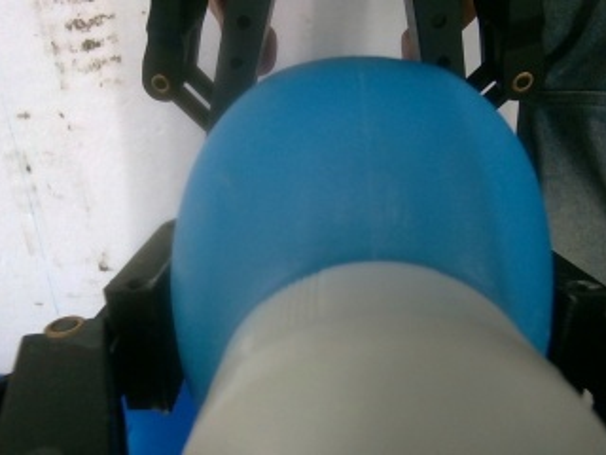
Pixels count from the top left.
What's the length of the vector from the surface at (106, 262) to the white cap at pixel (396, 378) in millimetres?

Straight line: 257 mm.

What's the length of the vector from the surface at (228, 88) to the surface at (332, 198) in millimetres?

Straight line: 52 mm.

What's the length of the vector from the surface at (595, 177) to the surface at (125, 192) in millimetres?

Straight line: 359 mm.

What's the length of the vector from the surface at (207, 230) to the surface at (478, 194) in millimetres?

Straight line: 56 mm.

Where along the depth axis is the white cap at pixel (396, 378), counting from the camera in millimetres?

Roughly 54 mm from the viewpoint.

